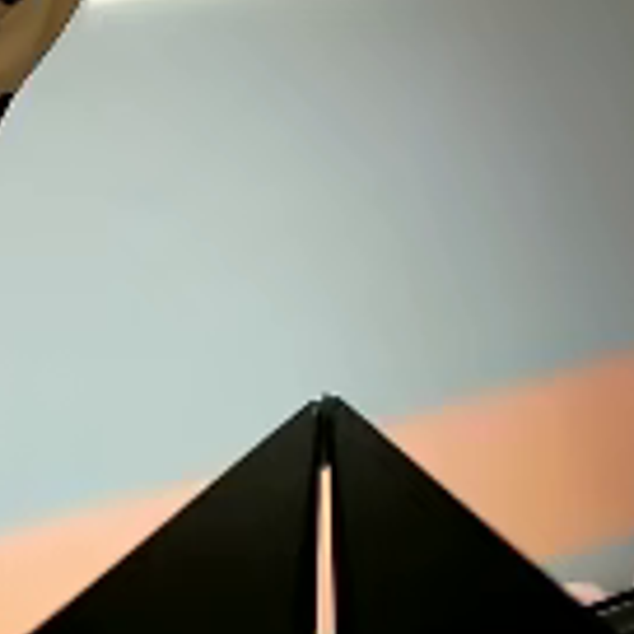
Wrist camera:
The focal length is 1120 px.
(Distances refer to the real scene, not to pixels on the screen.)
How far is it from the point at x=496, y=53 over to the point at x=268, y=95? Estimated: 0.105 meters.
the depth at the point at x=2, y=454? It's roughly 0.418 meters from the lens.
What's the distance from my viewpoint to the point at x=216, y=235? It's about 0.446 meters away.
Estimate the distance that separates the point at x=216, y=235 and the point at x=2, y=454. 0.118 meters or so.
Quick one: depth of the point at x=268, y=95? Depth: 0.456 meters.
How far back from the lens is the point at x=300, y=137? Maybe 0.458 meters.
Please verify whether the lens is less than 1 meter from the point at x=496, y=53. Yes.
